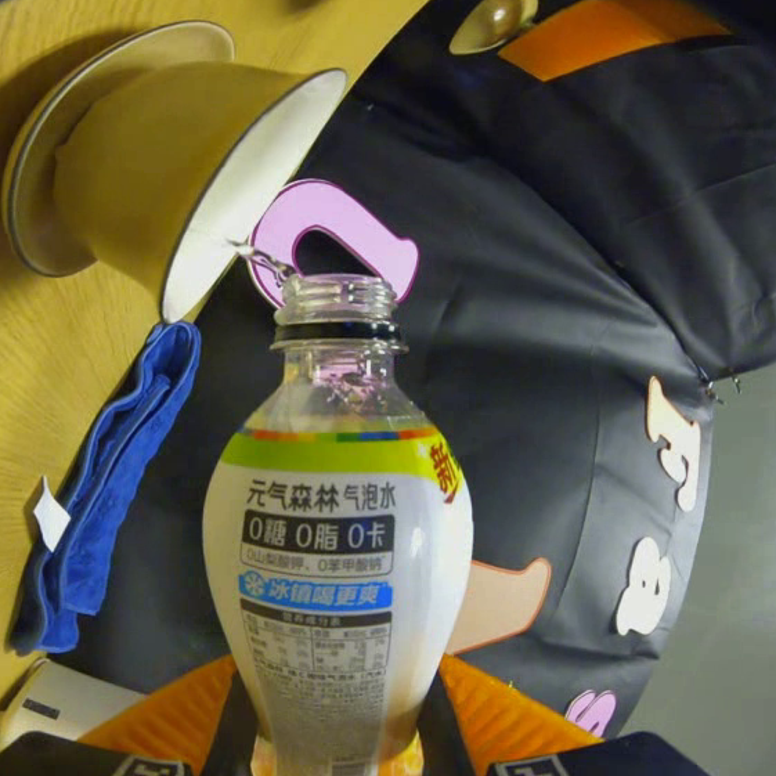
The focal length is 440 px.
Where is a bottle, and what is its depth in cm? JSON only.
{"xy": [339, 501], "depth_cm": 7.6}
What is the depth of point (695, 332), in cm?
91.2
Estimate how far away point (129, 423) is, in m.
0.36
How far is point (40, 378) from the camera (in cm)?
19.5
